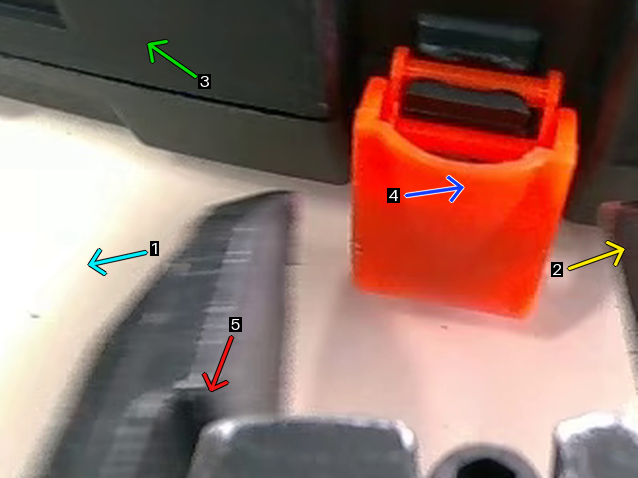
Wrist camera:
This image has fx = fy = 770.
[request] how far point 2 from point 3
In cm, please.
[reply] 7.2 cm.
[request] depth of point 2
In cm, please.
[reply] 10.7 cm.
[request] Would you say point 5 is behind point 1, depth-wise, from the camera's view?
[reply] No.
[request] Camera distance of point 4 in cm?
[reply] 9.9 cm.
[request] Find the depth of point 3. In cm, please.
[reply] 10.8 cm.
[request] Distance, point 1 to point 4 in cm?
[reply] 7.4 cm.
